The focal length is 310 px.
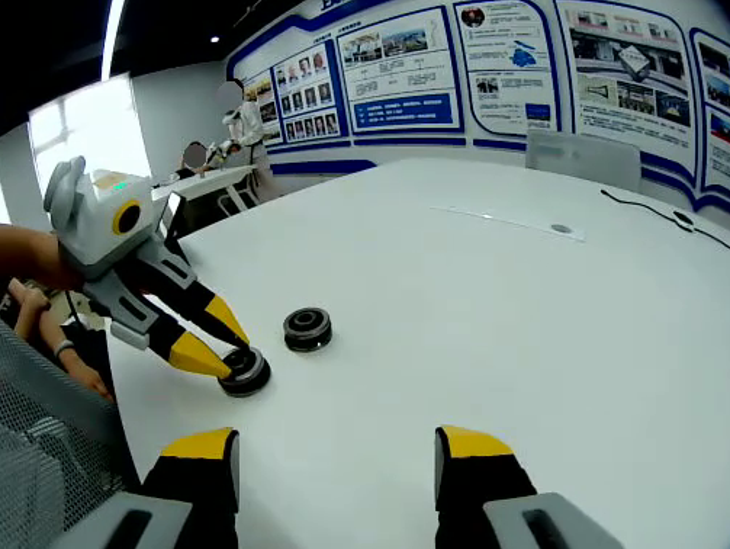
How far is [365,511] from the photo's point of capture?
12.9 cm

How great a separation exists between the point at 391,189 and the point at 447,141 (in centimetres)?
181.4

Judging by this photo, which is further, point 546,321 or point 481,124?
point 481,124

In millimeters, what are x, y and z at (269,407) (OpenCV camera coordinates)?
(-69, 97, 202)

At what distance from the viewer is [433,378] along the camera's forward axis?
8.42 inches

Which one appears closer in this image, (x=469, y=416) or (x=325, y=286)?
(x=469, y=416)

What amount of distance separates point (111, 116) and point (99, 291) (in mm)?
4317

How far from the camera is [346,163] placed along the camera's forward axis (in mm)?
3037

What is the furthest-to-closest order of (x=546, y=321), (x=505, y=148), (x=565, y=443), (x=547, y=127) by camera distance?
(x=505, y=148), (x=547, y=127), (x=546, y=321), (x=565, y=443)

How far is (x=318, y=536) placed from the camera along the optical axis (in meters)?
0.116

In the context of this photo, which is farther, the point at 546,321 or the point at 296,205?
the point at 296,205

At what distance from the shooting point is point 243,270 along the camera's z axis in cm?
41.9

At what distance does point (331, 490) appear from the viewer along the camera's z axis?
143 millimetres

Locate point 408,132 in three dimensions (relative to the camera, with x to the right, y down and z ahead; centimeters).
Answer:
(38.8, -120.3, 241.1)

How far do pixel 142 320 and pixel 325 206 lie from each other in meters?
0.529

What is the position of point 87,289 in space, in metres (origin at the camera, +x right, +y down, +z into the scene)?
(-0.199, 0.009, 0.155)

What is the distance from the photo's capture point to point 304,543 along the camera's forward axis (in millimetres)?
112

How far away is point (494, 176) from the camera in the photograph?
0.823m

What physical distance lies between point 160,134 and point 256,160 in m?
2.192

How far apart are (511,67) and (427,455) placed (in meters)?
2.289

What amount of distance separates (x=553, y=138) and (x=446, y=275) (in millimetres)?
887

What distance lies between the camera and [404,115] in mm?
2345

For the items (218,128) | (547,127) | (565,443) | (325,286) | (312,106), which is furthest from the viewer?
(218,128)
